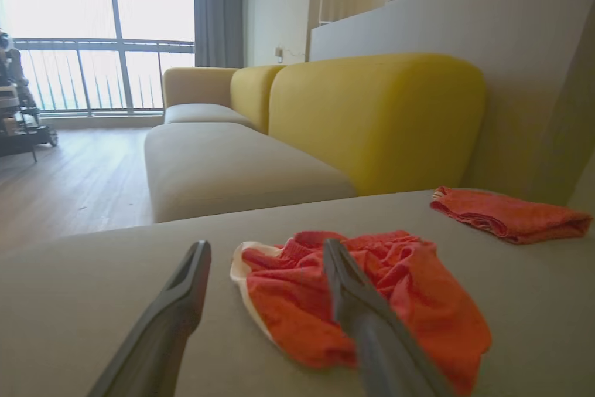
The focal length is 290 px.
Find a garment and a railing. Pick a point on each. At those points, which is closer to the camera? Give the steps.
Garment: at (279, 277), depth ≈ 27.4 cm
Railing: at (93, 75), depth ≈ 340.3 cm
Comparison: 27.4 < 340.3
Closer to the camera: garment
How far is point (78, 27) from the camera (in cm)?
317.7
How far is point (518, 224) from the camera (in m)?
0.434
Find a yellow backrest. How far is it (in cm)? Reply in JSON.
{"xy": [380, 113], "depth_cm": 79.3}
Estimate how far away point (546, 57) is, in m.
0.643
